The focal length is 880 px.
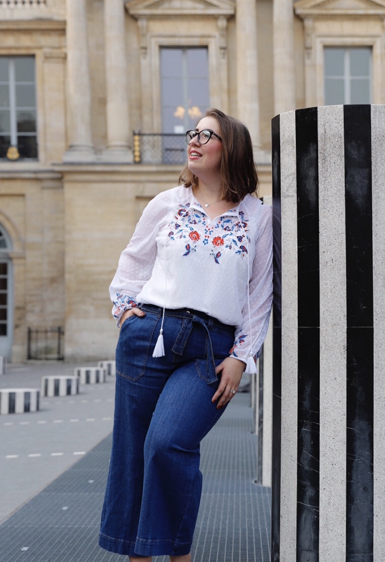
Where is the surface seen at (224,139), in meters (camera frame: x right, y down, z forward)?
(0.11, -0.48, 3.01)

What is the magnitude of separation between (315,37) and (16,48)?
8.55m

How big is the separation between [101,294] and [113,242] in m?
1.41

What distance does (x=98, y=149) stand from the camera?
78.3 ft

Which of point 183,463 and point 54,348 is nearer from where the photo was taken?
point 183,463

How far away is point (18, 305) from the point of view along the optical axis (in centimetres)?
2532

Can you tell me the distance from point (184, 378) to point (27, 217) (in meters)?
22.9

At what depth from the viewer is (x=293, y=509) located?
265cm

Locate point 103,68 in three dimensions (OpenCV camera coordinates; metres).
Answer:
(-2.43, -5.79, 23.98)

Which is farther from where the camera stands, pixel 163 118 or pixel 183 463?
pixel 163 118

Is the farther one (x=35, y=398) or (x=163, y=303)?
(x=35, y=398)

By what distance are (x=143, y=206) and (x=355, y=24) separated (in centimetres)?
786

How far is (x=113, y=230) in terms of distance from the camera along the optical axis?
2345 cm

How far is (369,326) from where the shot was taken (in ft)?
8.55

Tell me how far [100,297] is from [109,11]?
767 centimetres

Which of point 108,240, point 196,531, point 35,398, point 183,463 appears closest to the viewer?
point 183,463

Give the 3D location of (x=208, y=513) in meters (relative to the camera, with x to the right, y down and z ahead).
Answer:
(0.08, 1.18, 4.45)

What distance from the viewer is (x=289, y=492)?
2.66 metres

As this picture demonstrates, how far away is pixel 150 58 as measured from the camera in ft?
79.6

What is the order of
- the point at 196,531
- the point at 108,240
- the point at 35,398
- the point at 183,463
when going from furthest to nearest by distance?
the point at 108,240, the point at 35,398, the point at 196,531, the point at 183,463

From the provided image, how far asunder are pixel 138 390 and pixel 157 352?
19cm

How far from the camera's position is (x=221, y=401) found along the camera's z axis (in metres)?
2.90

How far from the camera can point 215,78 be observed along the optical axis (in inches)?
961
